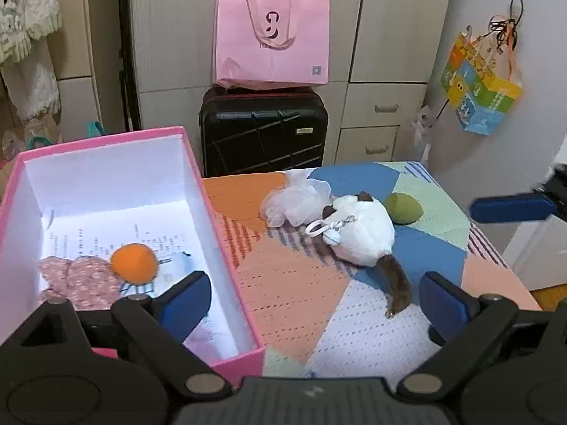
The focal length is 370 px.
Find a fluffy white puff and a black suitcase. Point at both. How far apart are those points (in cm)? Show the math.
Fluffy white puff: pixel (295, 201), depth ≈ 42.6 cm
Black suitcase: pixel (263, 132), depth ≈ 99.1 cm
Difference in the image plane ≈ 20.4 cm
Depth difference = 99.1 − 42.6 = 56.5 cm
Straight-line distance = √(difference in the image plane² + depth difference²) = √(20.4² + 56.5²) = 60.1 cm
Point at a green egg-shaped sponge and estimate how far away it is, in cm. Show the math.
Location: (403, 207)
Edges: (394, 192), (413, 223)
Size in pixels = √((413 − 394)² + (223 − 192)²) = 36 px
Actual size ≈ 4.8 cm
Depth = focal length × actual size ÷ size in pixels = 370 × 4.8 ÷ 36 = 49.3 cm
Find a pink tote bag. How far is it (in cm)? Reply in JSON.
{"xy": [271, 37], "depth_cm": 94.2}
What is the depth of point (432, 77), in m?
1.316
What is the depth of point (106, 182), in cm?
39.4
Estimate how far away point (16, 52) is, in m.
0.687
